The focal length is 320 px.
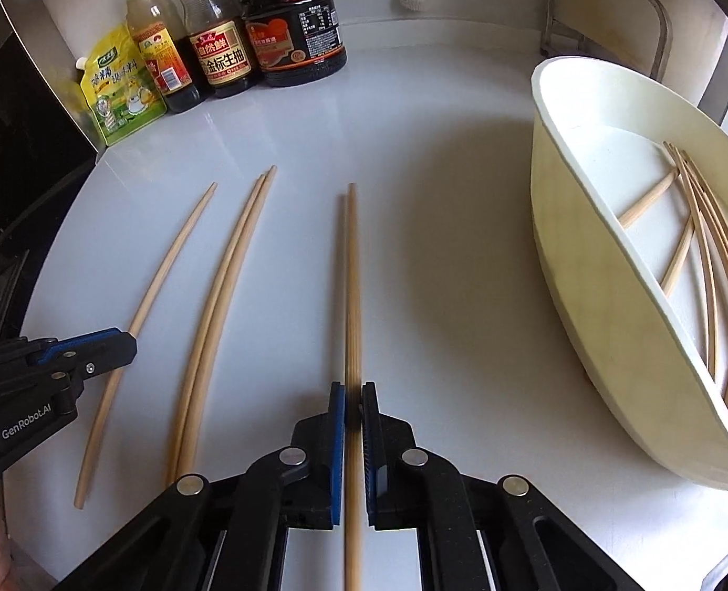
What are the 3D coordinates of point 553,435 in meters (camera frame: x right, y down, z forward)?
(0.084, 0.059, 0.114)

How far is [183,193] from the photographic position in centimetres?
22.7

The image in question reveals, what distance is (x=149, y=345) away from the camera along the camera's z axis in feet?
0.528

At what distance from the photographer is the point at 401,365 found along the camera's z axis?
0.140 meters

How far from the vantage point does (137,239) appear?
0.211 meters

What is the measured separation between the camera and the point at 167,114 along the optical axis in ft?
1.111

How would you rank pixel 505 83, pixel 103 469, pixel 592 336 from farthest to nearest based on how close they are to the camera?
pixel 505 83 → pixel 103 469 → pixel 592 336

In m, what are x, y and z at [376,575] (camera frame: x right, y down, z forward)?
(0.007, 0.113, 0.095)

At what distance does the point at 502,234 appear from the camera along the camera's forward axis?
16.8 cm

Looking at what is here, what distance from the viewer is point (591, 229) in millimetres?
80

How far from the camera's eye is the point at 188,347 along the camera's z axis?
15.7 centimetres

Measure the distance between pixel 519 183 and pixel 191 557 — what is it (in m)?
0.235

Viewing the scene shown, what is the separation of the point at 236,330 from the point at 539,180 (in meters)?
0.164

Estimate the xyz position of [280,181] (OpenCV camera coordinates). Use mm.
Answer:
(-57, -81, 211)

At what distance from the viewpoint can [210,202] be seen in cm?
21.3

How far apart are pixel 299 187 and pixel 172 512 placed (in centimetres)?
19.6

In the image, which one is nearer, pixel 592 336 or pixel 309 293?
pixel 592 336

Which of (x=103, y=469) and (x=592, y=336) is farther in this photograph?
(x=103, y=469)

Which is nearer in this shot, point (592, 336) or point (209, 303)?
point (592, 336)

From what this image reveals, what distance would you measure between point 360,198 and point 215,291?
10.2 cm

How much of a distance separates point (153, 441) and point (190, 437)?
2.9 centimetres

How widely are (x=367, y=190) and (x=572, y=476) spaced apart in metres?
0.192

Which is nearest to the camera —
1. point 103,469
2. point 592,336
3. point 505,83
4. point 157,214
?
point 592,336
